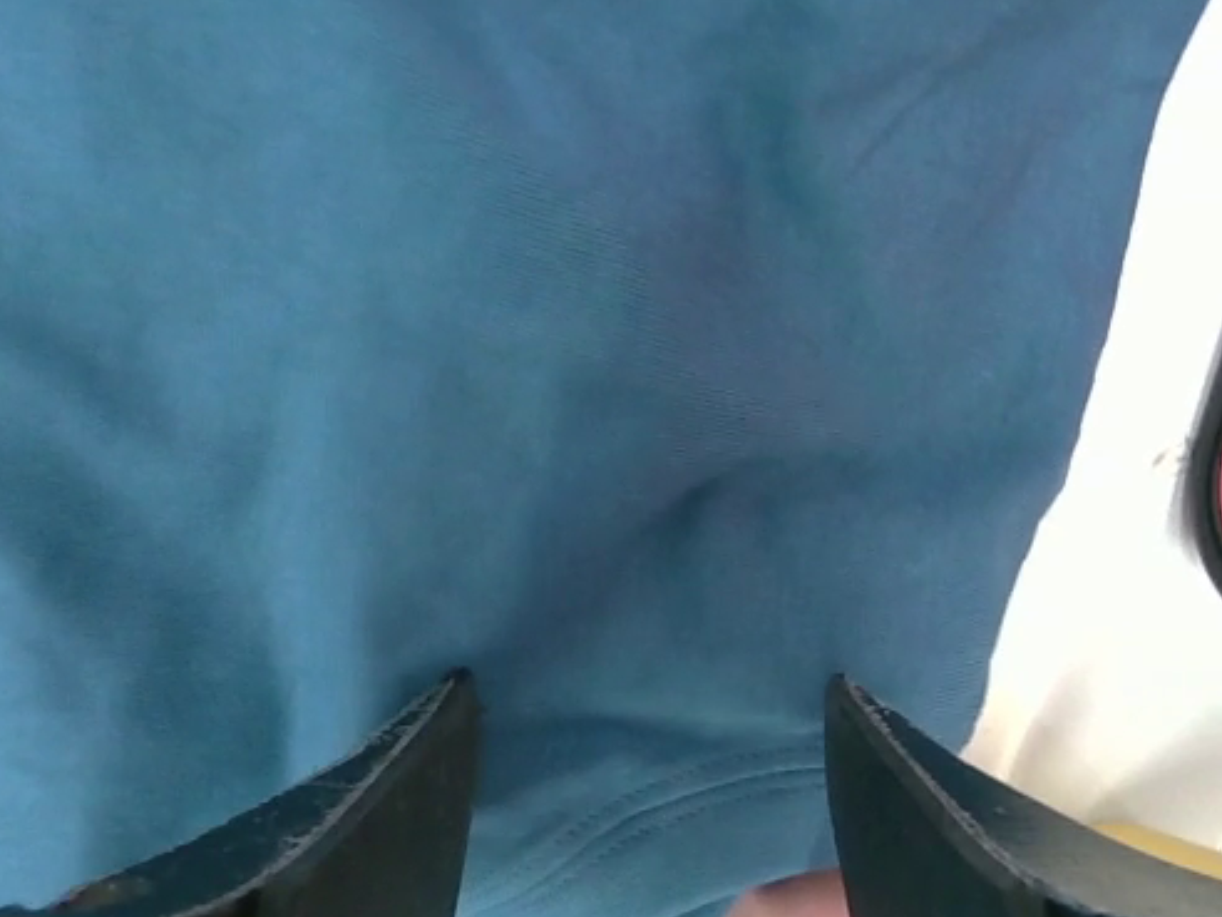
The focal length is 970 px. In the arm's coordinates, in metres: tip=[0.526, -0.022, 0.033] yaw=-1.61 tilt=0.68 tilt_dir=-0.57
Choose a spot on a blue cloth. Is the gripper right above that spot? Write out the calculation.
Blue cloth: at (602, 341)
Going straight down, the gripper lands at: (630, 685)
Gap right in the picture: about -0.004 m
Gap up in the picture: about 0.054 m
Picture right, in the arm's axes = (cos(yaw), sin(yaw)) = (cos(-1.61), sin(-1.61)) = (-0.039, -0.999)
Picture up, in the arm's axes = (-sin(yaw), cos(yaw)) = (0.999, -0.039)
Move = gap right * picture right + gap up * picture up = -0.004 * (-0.039, -0.999) + 0.054 * (0.999, -0.039) = (0.054, 0.002) m
New position = tip + move = (0.526, -0.022) + (0.054, 0.002) = (0.580, -0.020) m
Length of the move = sqrt(0.054^2 + 0.002^2) = 0.054 m
Lined up (within 0.02 m)? 0.054 >= 0.02, so no
